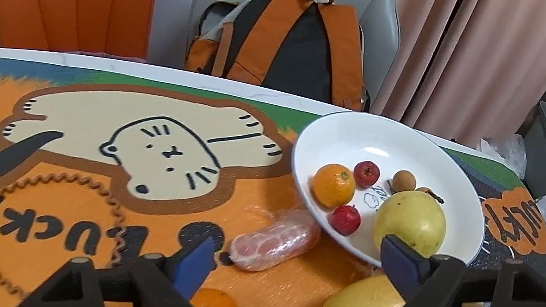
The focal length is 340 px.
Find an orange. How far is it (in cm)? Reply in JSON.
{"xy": [333, 182], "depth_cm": 28.4}
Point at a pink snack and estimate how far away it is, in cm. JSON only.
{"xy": [293, 234], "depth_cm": 25.1}
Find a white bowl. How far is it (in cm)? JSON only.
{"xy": [345, 139], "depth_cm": 35.8}
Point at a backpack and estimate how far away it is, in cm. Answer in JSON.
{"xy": [288, 42], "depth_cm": 62.5}
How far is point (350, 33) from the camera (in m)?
0.642
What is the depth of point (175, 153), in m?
0.310
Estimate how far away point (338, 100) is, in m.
0.635
